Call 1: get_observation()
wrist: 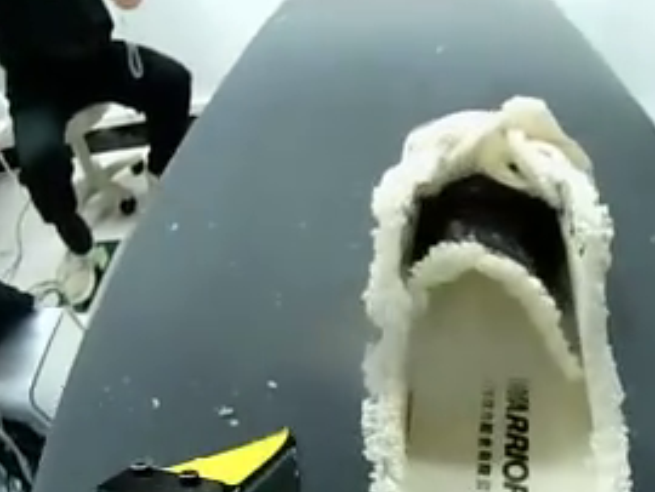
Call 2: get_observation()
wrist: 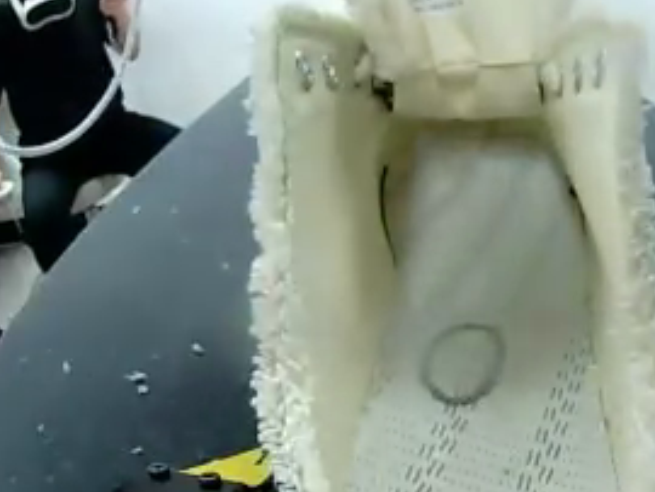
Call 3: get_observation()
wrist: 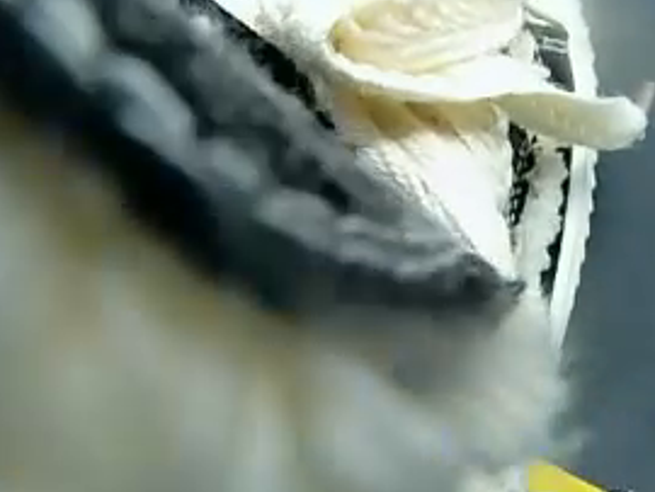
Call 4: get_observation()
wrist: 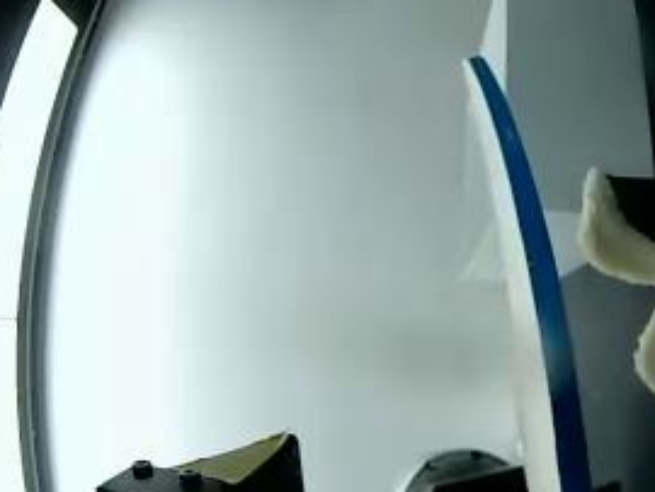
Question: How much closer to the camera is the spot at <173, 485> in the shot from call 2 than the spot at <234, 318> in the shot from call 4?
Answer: 1.699 m

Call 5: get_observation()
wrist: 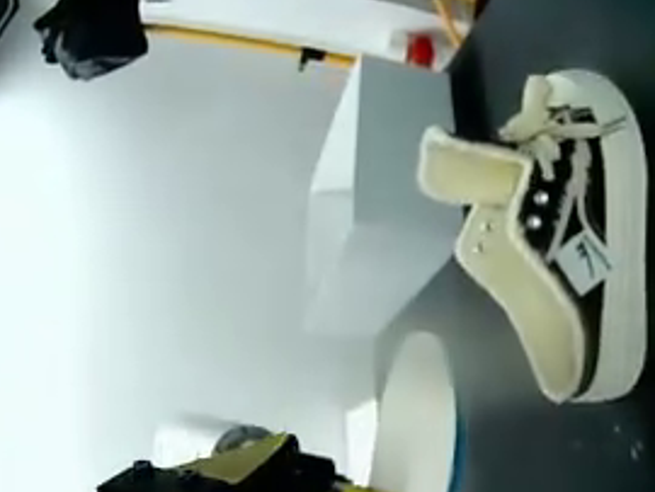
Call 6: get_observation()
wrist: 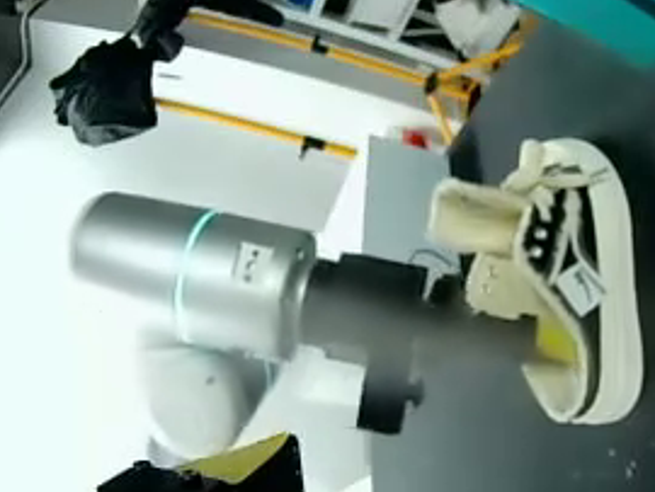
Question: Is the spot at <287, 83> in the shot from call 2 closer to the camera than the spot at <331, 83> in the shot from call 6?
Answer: yes

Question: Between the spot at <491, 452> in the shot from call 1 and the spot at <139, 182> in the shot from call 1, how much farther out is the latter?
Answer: 1.571 m

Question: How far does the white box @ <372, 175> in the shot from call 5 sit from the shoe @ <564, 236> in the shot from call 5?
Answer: 0.336 m

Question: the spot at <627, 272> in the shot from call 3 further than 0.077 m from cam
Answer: yes

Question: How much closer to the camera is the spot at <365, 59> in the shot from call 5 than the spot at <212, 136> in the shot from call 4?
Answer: 1.183 m

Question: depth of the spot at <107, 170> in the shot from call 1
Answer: 1.767 m

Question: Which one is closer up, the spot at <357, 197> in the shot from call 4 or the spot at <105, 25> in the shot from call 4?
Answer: the spot at <357, 197> in the shot from call 4

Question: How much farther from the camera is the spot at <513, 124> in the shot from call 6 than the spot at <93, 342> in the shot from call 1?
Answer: 0.351 m

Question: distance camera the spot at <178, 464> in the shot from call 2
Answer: 0.135 m

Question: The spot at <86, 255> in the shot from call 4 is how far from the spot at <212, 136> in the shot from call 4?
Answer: 0.715 m

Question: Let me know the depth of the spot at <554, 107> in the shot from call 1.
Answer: 0.361 m

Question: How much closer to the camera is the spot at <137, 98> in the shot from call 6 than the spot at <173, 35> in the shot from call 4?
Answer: 0.430 m

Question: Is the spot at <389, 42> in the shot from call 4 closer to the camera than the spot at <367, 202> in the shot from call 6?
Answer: no

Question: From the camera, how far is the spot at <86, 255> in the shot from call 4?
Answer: 1.962 m

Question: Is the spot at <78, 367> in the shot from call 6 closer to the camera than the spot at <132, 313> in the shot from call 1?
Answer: no

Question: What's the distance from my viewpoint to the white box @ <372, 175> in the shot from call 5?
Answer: 0.614 m

